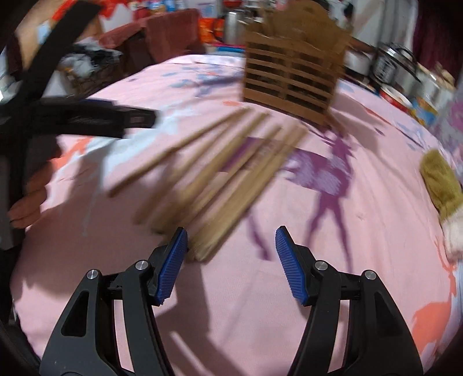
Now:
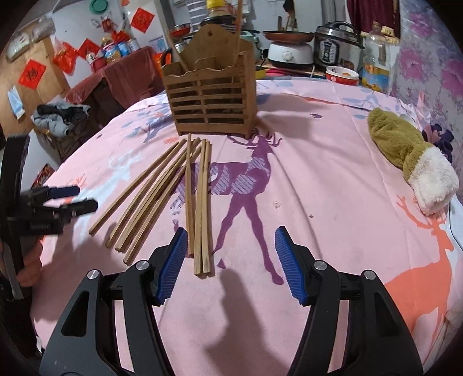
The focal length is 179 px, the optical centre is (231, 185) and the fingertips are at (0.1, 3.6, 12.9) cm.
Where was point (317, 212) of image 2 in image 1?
[393, 234]
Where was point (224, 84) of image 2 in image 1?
[317, 65]
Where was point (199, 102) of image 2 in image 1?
[282, 73]
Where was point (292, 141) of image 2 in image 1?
[366, 150]
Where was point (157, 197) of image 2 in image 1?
[221, 166]
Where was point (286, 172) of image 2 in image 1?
[368, 184]
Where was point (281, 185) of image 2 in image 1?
[367, 197]
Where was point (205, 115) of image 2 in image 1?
[282, 90]
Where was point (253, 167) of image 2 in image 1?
[335, 166]
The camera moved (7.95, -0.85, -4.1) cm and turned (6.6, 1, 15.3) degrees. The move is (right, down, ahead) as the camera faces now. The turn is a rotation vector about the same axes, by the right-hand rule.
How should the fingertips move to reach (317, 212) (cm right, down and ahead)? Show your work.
In image 1: (393, 234)
Lens distortion: too large to triangulate
Depth by eye: about 16.1 cm
Right of the camera: about 8.5 cm
Down from the camera: about 2.7 cm
Offset = (right, down, depth) - fingertips = (8.5, 2.7, 16.1) - (0.1, 3.6, 12.9) = (8.4, -0.9, 3.2) cm
Would the fingertips close on that exact spot? no
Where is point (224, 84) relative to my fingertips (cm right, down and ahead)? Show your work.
In image 1: (317, 65)
Lens distortion: too large to triangulate
Depth by eye: about 22.8 cm
Right of the camera: about -1.1 cm
Down from the camera: about -14.5 cm
Offset = (right, down, depth) - fingertips = (-1.1, -14.5, 22.8) - (0.1, 3.6, 12.9) = (-1.2, -18.1, 9.9) cm
Would the fingertips close on that exact spot? no
